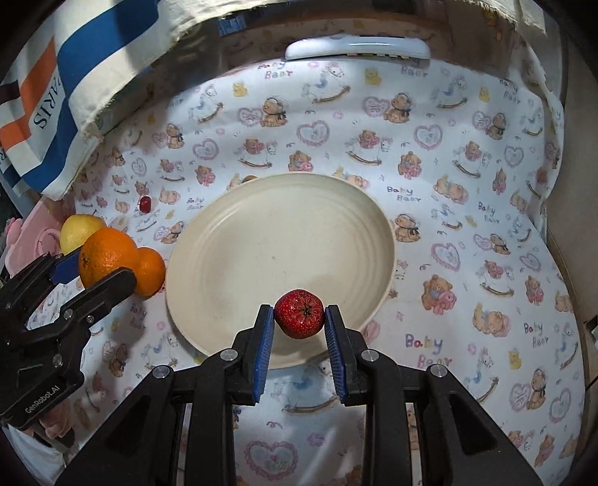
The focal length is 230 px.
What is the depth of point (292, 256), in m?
0.195
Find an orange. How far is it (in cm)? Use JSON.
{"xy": [108, 256], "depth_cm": 10.0}
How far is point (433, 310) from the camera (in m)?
0.149
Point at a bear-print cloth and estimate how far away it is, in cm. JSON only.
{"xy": [467, 224], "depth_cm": 21.0}
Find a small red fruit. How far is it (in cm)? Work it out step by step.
Position in the image: (299, 313)
Opposite edges: (282, 296), (318, 332)
Apparent size = sqrt((318 - 282)^2 + (332 - 296)^2) = 51 px
Physical size ≈ 2.7 cm
Distance from the camera = focal length * physical size / apparent size = 230 * 2.7 / 51 = 12.2 cm
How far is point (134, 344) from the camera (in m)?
0.169
